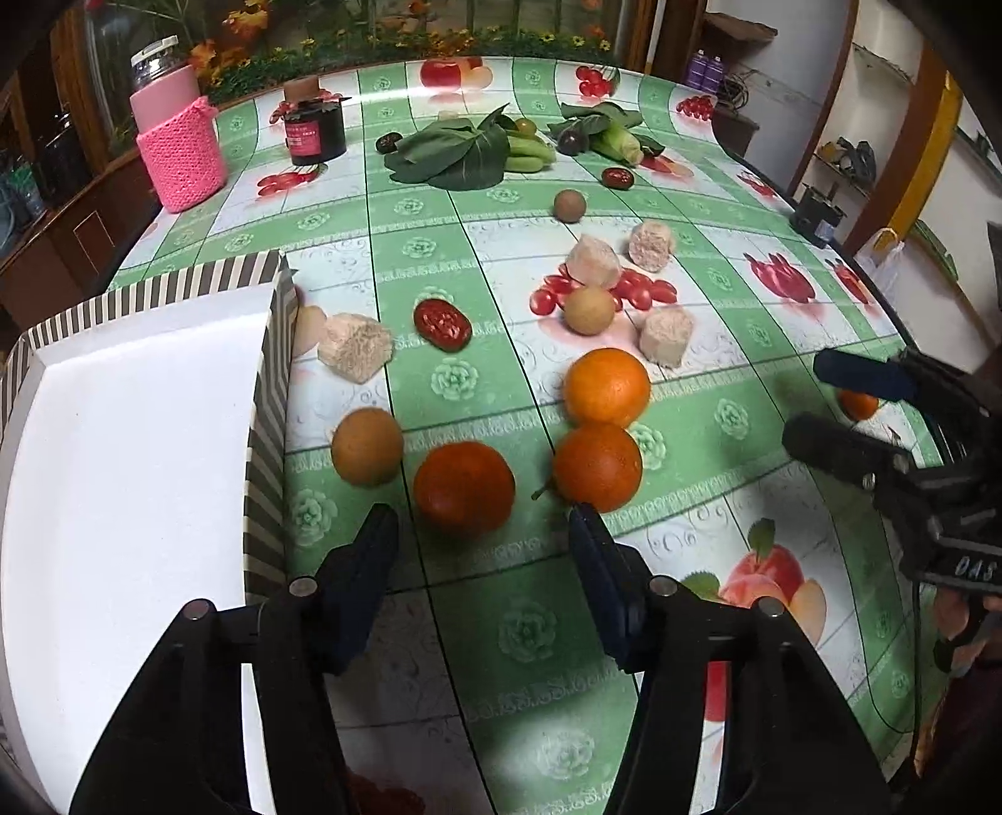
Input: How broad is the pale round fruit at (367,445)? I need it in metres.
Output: 0.025
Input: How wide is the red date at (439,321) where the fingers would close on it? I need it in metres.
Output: 0.019
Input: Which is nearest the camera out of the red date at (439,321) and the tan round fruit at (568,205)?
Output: red date
